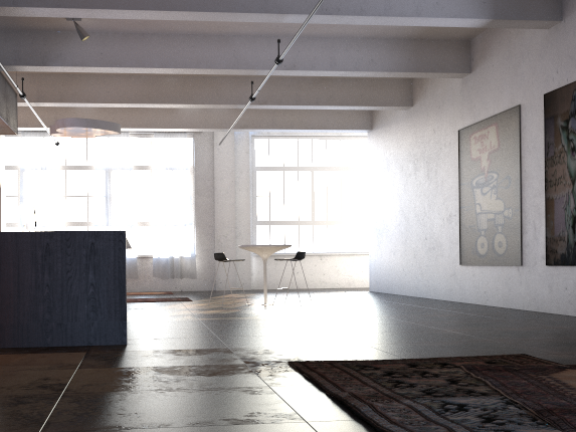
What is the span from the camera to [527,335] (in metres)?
7.87

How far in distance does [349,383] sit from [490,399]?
0.87 meters

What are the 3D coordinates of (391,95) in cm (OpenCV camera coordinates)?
(187, -217, 1638)

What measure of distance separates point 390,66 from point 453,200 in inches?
95.9

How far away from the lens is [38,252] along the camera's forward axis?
7329 millimetres

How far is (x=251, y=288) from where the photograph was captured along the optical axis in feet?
70.8

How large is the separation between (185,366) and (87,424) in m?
2.09

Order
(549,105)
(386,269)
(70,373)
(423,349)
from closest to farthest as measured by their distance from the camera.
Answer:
(70,373)
(423,349)
(549,105)
(386,269)

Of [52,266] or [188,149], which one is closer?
[52,266]

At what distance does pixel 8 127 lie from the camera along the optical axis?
1309 cm

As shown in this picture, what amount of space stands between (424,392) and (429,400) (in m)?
0.34

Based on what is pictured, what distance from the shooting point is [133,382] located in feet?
16.5

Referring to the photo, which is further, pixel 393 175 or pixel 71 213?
pixel 71 213

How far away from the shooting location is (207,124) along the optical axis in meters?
18.7

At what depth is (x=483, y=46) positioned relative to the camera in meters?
13.1

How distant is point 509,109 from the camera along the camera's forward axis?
12154 millimetres

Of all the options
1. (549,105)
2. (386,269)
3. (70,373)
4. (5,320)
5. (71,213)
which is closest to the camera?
(70,373)

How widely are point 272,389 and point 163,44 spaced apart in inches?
353

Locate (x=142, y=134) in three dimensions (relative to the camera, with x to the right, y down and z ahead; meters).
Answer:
(-3.48, -1.94, 21.26)

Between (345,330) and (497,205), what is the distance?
4.70 meters

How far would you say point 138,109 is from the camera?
18.4m

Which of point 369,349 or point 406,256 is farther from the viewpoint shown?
point 406,256

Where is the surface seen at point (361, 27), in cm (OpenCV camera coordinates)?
(103, -265, 1276)
